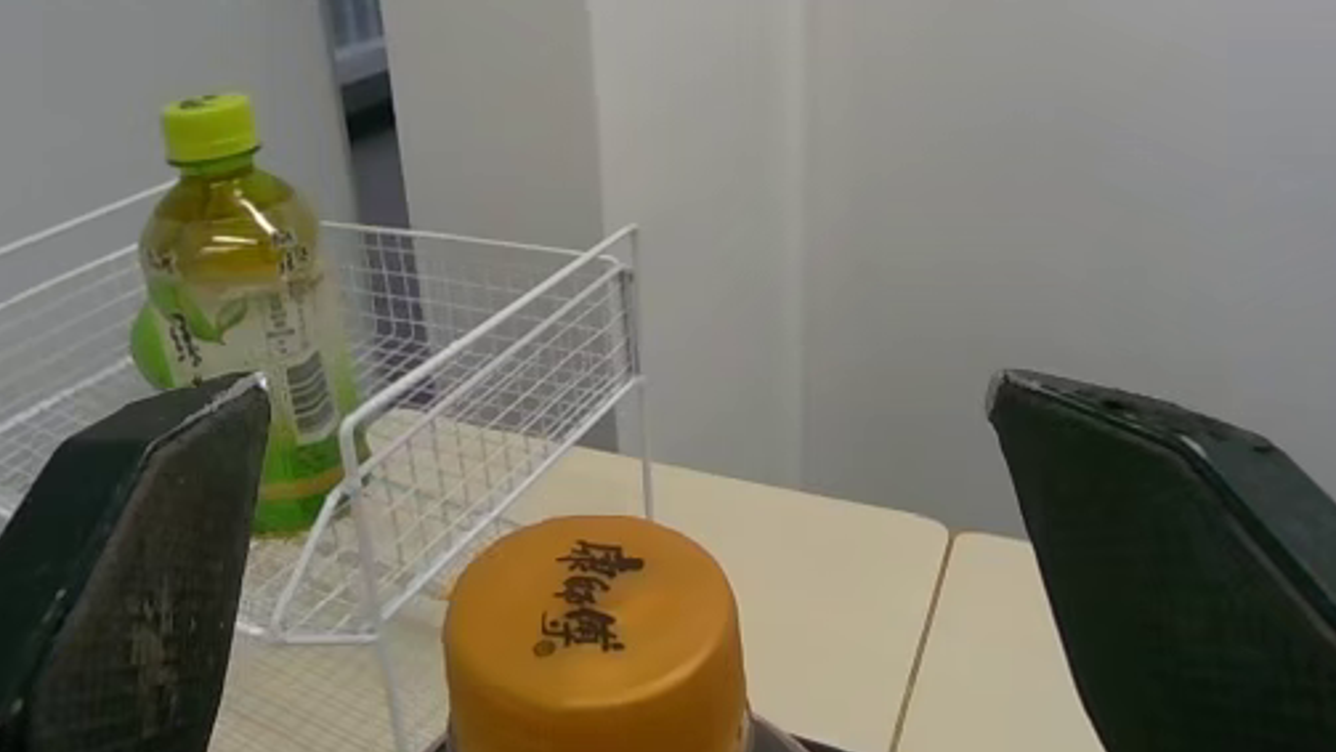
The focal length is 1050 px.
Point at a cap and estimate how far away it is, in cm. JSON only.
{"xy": [598, 702], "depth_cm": 8.4}
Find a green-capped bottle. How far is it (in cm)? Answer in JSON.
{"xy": [243, 296], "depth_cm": 33.2}
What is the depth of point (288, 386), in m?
0.35
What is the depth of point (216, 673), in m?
0.08
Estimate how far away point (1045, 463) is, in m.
0.09
